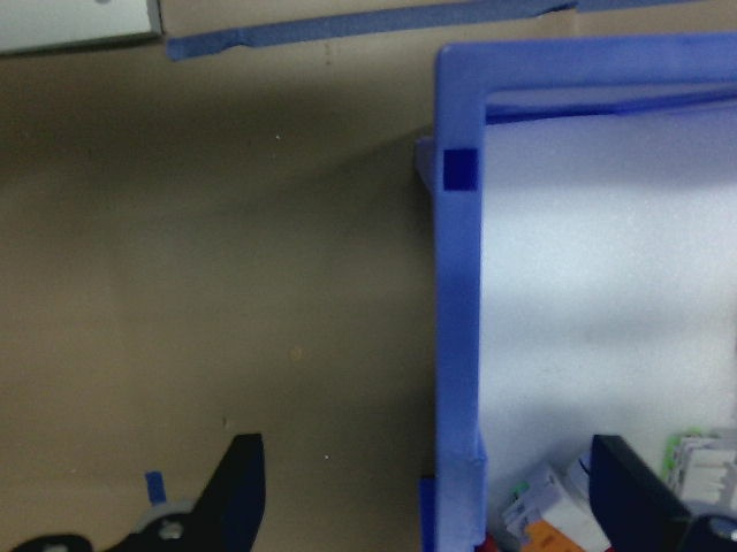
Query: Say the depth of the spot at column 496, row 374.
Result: Looks like 26.9 cm.
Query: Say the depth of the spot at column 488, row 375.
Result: Looks like 26.9 cm.
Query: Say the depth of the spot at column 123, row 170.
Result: Looks like 26.5 cm.
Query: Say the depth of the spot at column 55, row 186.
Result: Looks like 26.8 cm.
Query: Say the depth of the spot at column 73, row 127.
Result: Looks like 26.1 cm.
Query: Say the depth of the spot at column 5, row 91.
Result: Looks like 25.9 cm.
